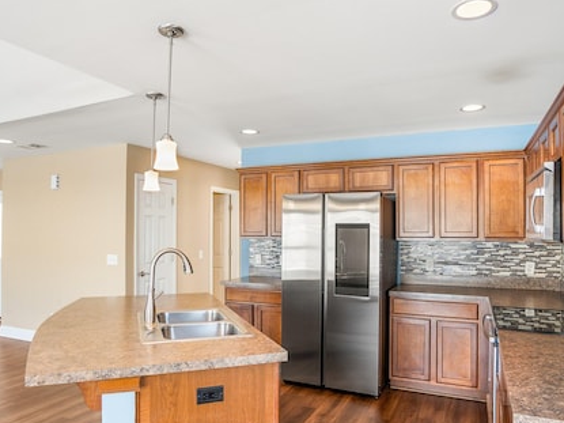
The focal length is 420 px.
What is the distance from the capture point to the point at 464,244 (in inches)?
158

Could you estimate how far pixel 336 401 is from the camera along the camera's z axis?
345cm

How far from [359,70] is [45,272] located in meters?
4.67

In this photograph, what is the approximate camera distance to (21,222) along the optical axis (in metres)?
5.57

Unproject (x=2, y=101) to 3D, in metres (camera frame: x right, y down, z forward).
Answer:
(-2.35, -0.92, 3.62)

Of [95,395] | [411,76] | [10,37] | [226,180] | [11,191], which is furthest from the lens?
[226,180]

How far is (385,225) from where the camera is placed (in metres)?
3.71

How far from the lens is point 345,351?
3610 mm

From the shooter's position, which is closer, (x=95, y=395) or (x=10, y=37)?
(x=95, y=395)

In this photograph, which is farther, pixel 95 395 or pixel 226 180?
pixel 226 180

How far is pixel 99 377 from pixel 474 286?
3.47 meters

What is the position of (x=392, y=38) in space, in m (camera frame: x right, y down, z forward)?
(0.56, -0.87, 2.21)

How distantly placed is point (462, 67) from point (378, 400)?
261 centimetres

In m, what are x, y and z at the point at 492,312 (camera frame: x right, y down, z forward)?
(1.34, 0.64, 2.67)

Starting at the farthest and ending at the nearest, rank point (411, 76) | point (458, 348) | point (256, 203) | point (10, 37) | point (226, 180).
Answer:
point (226, 180) > point (256, 203) > point (458, 348) > point (411, 76) > point (10, 37)

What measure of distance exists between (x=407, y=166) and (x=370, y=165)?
345mm

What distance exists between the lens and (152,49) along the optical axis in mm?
2303

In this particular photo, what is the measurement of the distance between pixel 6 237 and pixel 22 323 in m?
1.16

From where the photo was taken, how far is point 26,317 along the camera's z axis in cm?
542

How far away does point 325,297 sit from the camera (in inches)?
147

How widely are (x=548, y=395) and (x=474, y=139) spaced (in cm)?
302

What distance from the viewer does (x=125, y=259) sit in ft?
15.6
